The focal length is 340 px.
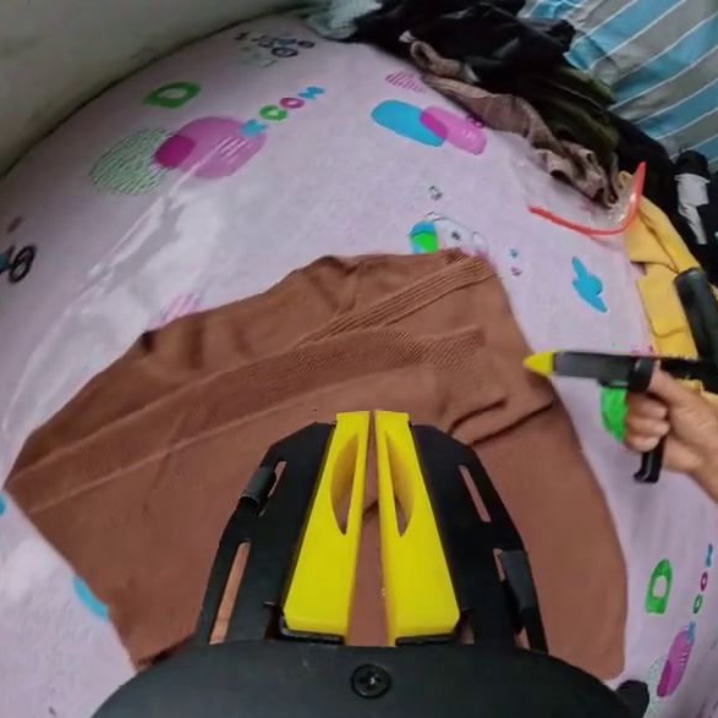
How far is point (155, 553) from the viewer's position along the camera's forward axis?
21.3 centimetres

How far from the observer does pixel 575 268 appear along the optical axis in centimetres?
49.8

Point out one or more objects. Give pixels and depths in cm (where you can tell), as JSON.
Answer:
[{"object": "pink patterned sheet", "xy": [259, 179], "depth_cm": 38.7}, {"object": "orange-red strap", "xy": [634, 202], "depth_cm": 55.4}, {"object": "brown sweater", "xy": [295, 411], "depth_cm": 28.6}, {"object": "grey wall", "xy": [75, 6]}]

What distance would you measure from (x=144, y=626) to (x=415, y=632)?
0.276 m

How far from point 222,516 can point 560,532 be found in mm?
353

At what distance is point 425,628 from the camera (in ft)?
0.173

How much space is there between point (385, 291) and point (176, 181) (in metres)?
0.284

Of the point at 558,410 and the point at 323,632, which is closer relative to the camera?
the point at 323,632

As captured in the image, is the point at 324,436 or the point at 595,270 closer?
the point at 324,436

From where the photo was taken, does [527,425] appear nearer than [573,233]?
Yes

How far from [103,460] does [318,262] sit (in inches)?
10.78

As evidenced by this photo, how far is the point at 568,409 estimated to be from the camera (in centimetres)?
38.3

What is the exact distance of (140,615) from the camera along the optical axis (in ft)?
0.617

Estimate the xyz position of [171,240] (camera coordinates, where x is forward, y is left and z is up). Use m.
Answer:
(0.327, 0.194, 0.131)

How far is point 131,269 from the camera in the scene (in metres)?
0.304

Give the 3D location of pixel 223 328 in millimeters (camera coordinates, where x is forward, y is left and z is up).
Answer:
(302, 123, 31)

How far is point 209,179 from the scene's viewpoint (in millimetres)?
370

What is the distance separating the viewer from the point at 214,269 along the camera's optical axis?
0.326 metres
